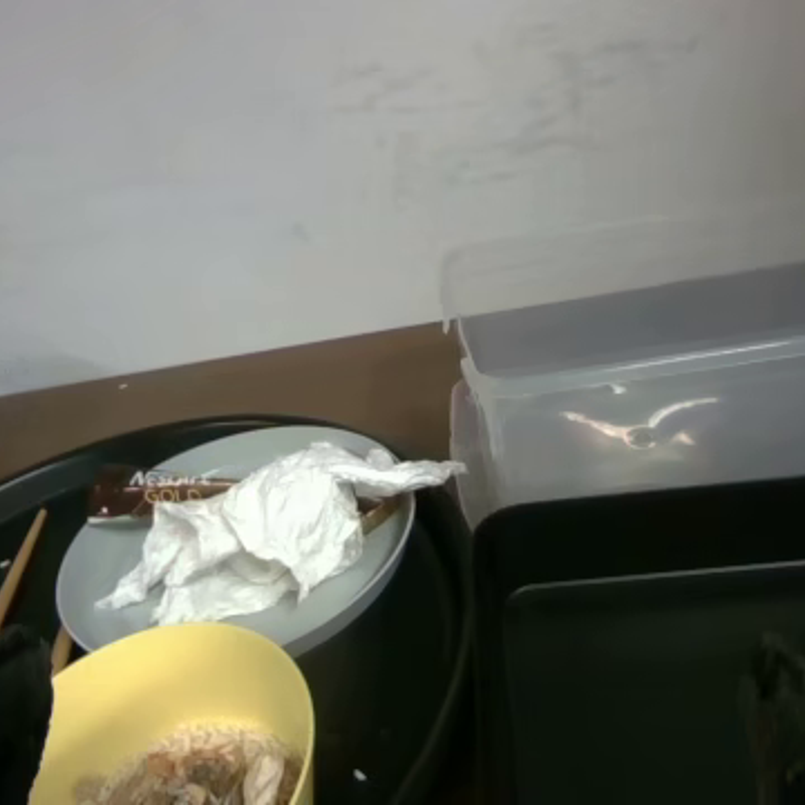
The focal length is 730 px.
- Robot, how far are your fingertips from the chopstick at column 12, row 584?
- approx. 371 mm
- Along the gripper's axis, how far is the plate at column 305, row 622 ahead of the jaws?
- approx. 188 mm
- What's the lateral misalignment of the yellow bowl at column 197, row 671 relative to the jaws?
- left 76 mm
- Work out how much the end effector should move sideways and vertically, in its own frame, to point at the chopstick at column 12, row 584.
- left 209 mm and down 184 mm
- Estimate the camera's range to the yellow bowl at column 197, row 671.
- approx. 281 mm
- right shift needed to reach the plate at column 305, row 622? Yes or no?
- no
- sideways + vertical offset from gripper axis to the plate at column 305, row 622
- left 41 mm and down 159 mm
